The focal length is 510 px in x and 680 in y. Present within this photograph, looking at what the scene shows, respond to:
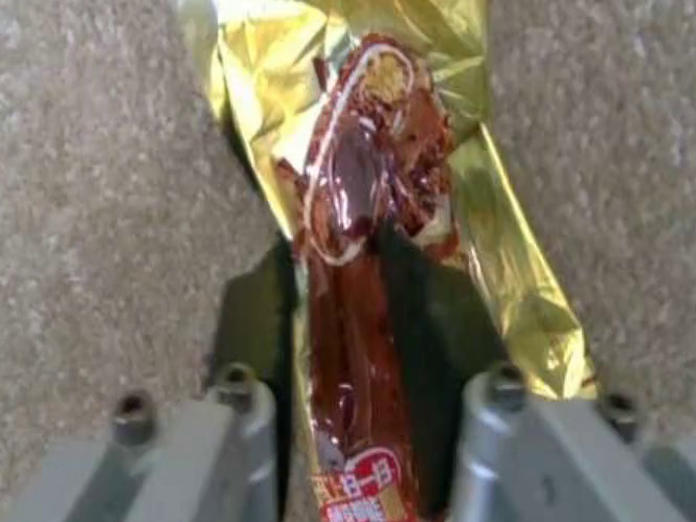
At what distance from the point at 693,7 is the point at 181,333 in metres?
0.141

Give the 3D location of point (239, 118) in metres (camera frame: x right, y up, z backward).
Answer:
(-0.025, 0.024, -0.113)

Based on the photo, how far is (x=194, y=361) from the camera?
0.140 meters

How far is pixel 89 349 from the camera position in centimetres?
14.2

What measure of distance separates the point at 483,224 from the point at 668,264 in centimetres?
4.6

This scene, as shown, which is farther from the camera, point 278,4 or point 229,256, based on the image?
point 229,256

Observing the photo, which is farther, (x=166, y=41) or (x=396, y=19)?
(x=166, y=41)

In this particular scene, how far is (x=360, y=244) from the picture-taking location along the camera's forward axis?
0.116 meters

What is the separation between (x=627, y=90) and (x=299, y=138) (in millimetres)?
79

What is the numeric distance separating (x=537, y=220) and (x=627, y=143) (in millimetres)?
25

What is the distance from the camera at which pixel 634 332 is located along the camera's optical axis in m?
0.131

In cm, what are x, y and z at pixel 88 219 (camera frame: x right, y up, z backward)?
(-7.5, 0.9, -14.0)

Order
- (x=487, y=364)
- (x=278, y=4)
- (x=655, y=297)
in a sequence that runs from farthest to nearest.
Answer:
(x=655, y=297), (x=278, y=4), (x=487, y=364)

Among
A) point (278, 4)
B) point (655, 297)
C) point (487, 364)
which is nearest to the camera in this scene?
point (487, 364)

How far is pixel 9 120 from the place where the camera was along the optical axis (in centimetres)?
14.0

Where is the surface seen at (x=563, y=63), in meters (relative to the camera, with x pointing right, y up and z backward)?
(0.051, 0.036, -0.130)

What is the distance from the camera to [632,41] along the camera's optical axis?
0.424ft

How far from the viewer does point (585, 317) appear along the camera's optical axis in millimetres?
132

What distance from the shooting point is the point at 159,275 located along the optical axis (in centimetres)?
14.0

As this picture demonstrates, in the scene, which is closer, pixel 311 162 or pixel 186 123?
pixel 311 162

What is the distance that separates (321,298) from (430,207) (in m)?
0.029

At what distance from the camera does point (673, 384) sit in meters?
0.131

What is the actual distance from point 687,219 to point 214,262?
0.118m
